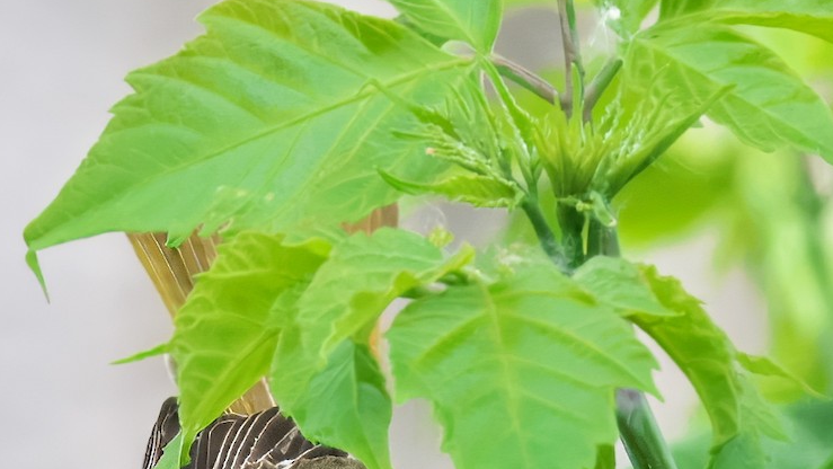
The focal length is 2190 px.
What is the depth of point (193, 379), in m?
0.244
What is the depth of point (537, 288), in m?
0.233
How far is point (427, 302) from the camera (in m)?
0.235
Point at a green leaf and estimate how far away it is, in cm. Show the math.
Pixel: (257, 127)
Edges: (25, 233), (468, 63)
Span in the image = sqrt((468 - 25)^2 + (233 - 63)^2) = 474 px
Physical span ≈ 5.5 cm
Depth = focal length * physical span / span in the image = 2190 * 5.5 / 474 = 25.4 cm
